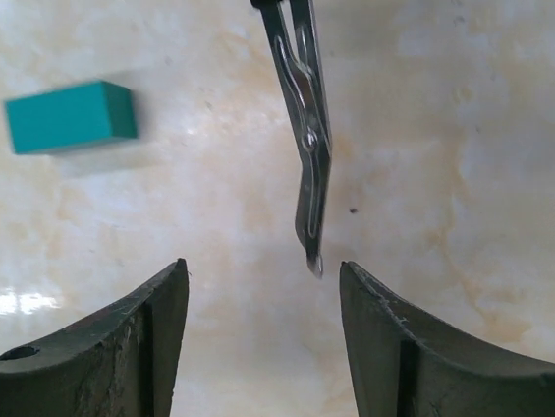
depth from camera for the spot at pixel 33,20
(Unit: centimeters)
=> 20.8
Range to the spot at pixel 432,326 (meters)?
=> 0.093
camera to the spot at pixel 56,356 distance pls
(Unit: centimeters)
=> 7.0
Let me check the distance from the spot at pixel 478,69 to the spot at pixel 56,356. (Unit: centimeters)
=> 18.6
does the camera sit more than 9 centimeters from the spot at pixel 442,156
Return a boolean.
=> true
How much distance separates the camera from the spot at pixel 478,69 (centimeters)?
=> 18.2
